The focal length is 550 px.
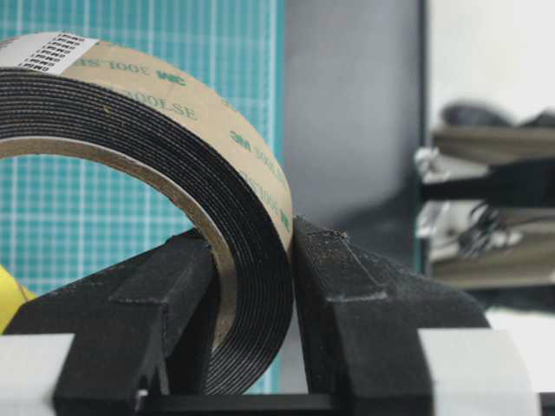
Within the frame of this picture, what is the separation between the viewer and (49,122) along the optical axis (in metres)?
0.11

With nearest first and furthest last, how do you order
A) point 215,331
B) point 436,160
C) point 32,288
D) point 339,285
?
point 339,285 < point 215,331 < point 32,288 < point 436,160

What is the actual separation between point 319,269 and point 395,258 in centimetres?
38.3

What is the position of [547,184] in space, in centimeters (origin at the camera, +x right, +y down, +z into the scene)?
(15.9, -1.1, 31.2)

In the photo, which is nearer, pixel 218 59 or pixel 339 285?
pixel 339 285

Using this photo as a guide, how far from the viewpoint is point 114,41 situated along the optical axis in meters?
0.44

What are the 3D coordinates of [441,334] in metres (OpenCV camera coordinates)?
(0.025, 0.018, 0.078)

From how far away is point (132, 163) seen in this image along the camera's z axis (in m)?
0.11

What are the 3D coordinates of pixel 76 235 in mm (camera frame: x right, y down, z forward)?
(-149, 24, 431)

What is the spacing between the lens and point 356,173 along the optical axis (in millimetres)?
473

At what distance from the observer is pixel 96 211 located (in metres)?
0.43

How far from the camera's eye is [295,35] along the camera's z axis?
18.32 inches

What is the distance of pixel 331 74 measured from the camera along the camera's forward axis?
470 mm

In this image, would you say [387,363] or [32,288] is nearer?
[387,363]

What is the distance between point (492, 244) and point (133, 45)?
345 millimetres

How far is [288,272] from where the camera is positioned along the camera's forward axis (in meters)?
0.13

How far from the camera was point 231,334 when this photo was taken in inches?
5.54

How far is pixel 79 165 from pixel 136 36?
0.11 meters

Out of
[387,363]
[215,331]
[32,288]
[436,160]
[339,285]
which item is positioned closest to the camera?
[387,363]

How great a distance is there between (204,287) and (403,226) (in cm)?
37.9

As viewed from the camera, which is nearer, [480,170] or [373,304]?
[373,304]

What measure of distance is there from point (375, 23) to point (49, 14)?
269 millimetres
